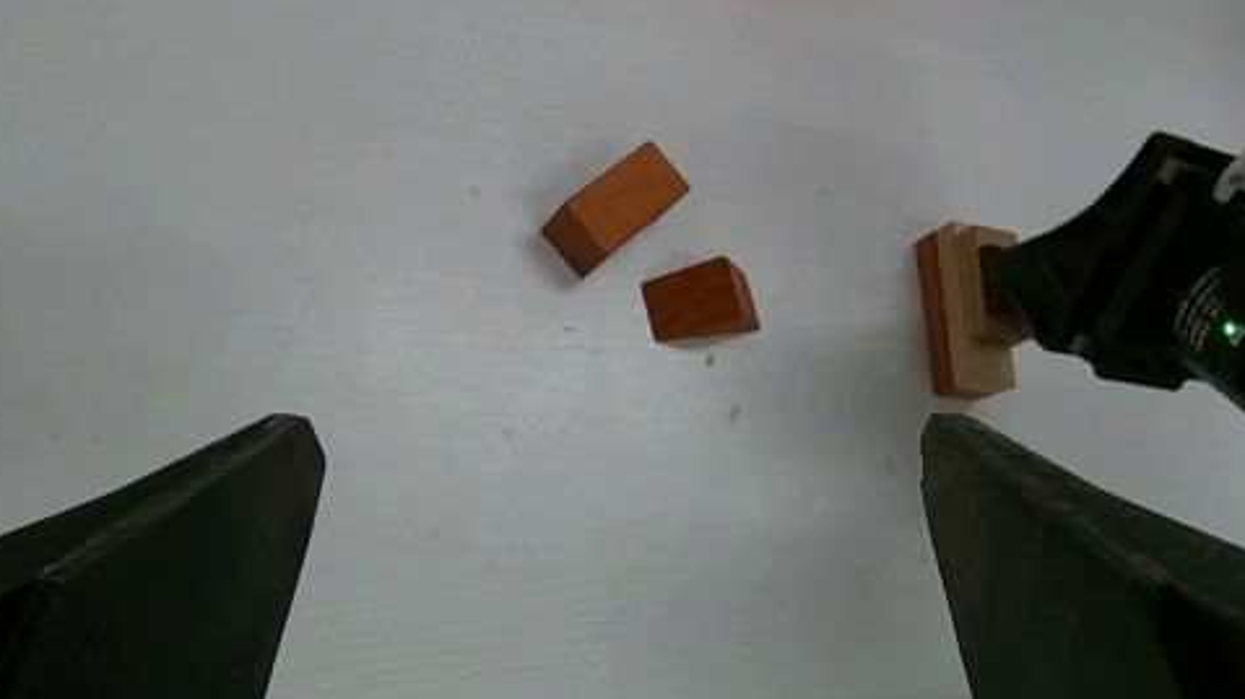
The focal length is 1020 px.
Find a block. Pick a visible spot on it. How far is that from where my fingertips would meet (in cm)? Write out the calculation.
Where the fingertips would meet: pixel (614, 434), depth ≈ 14.9 cm
Block: pixel (614, 206), depth ≈ 44.0 cm
Forward = object depth - fingertip depth = 44.0 - 14.9 = 29.1 cm
Right of the fingertips ≈ -1.1 cm
Down from the fingertips ≈ -6.7 cm
Distance = √(forward² + right² + down²) = √(29.1² + (-1.1)² + (-6.7)²) = 29.9 cm
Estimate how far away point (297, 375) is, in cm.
38.7
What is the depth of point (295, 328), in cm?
39.3
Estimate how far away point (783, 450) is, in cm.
47.6
